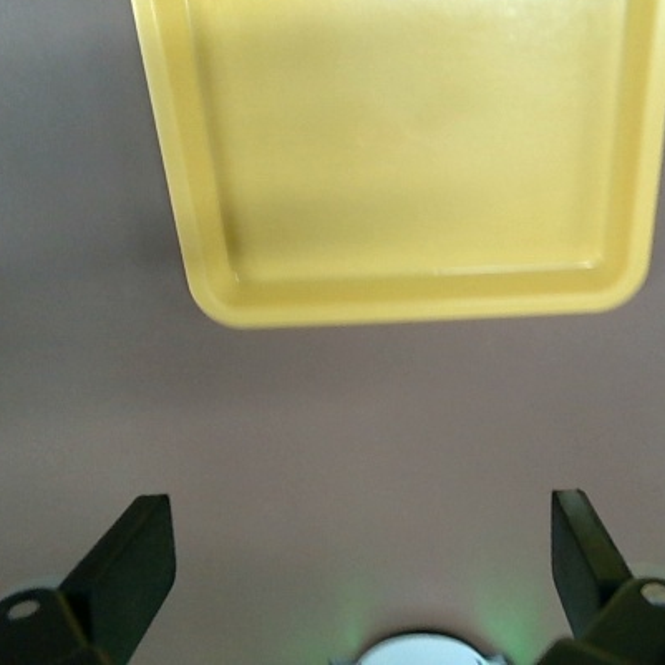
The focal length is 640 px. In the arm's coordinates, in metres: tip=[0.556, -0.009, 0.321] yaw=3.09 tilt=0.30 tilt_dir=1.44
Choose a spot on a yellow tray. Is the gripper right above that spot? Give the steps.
Yellow tray: pixel (412, 116)
Spot straight below the gripper: (394, 171)
Gap right in the picture ≈ 0.012 m
Gap up in the picture ≈ 0.039 m
Picture right, in the arm's axes = (cos(yaw), sin(yaw)) = (cos(3.09), sin(3.09)) = (-0.999, 0.052)
Picture up, in the arm's axes = (-sin(yaw), cos(yaw)) = (-0.052, -0.999)
Move = gap right × picture right + gap up × picture up = 0.012 × (-0.999, 0.052) + 0.039 × (-0.052, -0.999) = (-0.014, -0.038) m
New position = tip + move = (0.556, -0.009) + (-0.014, -0.038) = (0.542, -0.047) m
Length of the move = √((-0.014)² + (-0.038)²) = 0.040 m
Lined up (within 0.02 m)? 0.040 ≥ 0.02, so no
